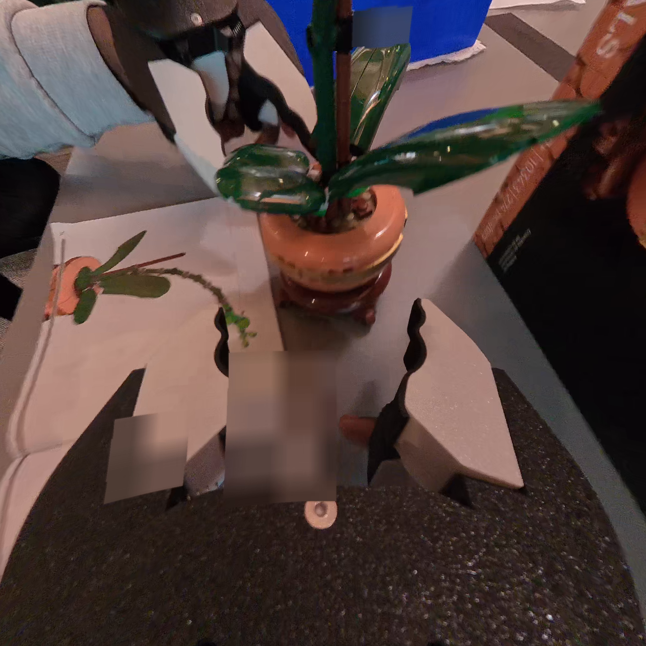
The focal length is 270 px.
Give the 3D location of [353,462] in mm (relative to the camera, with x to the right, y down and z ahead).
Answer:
(17, 79, 153)

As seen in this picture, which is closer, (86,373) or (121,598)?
(121,598)

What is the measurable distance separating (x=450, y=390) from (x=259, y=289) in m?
0.164

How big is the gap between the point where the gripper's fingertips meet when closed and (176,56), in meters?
0.188

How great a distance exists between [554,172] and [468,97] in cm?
24.9

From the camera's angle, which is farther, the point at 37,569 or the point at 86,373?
the point at 86,373

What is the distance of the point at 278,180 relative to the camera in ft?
0.383

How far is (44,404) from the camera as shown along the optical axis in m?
0.182

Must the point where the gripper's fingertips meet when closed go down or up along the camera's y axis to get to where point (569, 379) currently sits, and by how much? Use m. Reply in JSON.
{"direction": "down", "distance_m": 0.043}

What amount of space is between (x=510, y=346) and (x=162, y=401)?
19.5 cm

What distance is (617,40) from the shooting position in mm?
104

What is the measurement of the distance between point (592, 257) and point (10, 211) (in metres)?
0.466

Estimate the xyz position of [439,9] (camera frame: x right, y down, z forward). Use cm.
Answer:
(13.0, -35.1, 30.3)

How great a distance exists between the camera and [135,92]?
0.159 meters

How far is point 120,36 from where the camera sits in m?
0.156

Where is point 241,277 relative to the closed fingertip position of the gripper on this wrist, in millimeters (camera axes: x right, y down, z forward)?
(-64, -26, 74)

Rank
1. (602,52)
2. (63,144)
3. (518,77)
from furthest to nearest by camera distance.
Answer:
(518,77), (63,144), (602,52)

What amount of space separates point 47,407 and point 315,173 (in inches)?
8.91

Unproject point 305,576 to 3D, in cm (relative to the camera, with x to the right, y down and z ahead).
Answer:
(-0.3, 3.9, 4.2)

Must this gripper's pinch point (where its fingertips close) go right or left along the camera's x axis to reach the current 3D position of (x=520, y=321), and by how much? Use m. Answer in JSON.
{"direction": "right", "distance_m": 0.135}

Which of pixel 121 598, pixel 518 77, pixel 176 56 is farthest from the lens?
pixel 518 77

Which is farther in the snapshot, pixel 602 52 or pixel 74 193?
pixel 74 193

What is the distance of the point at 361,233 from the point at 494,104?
30.4 centimetres

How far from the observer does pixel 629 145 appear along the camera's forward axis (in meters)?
0.107

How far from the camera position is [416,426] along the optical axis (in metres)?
0.068

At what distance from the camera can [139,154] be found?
11.96 inches

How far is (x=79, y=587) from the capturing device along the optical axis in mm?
43
